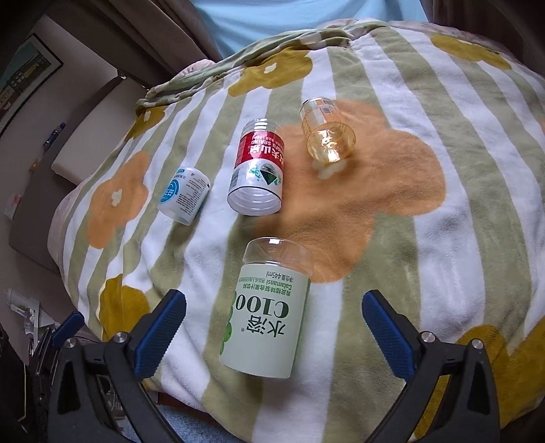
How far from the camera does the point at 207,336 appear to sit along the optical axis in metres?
0.20

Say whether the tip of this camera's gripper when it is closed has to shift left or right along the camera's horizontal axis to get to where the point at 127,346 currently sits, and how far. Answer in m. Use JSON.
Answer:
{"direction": "left", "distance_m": 0.058}

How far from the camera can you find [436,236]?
145 millimetres

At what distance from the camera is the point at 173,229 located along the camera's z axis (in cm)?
31.3

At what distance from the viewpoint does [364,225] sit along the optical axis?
0.19 m

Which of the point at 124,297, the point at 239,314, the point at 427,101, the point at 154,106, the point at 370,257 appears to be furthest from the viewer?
the point at 154,106

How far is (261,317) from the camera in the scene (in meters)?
0.14

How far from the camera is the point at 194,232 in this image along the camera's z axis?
0.928 ft

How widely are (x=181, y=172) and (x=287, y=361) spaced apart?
27.7 centimetres

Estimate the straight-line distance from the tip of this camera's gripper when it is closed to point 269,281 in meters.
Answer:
0.02

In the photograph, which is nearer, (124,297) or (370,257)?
(370,257)

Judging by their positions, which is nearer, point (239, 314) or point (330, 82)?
point (239, 314)

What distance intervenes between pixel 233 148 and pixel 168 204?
14.7 centimetres

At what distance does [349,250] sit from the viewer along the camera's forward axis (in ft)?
0.60

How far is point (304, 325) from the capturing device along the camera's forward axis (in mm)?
168

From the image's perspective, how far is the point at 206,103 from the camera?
480mm

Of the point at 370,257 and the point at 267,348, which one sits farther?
the point at 370,257

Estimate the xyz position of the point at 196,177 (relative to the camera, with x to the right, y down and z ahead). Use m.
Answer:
(-0.111, -0.080, 0.289)

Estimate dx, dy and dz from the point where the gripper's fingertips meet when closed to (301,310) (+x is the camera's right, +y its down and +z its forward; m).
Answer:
(0.021, 0.023, 0.021)

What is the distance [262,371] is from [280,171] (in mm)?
197

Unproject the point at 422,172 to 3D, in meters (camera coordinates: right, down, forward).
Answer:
(0.162, -0.063, 0.175)

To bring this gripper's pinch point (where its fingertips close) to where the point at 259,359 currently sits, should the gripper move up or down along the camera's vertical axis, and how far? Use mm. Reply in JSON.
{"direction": "down", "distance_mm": 51}

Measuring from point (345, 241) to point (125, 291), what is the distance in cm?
33.2

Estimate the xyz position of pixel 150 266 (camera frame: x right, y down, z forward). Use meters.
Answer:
(-0.199, 0.057, 0.300)

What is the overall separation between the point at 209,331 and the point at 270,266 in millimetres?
122

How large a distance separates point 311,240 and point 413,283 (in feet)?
0.35

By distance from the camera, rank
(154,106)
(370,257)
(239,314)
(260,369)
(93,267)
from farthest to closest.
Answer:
(154,106) → (93,267) → (370,257) → (239,314) → (260,369)
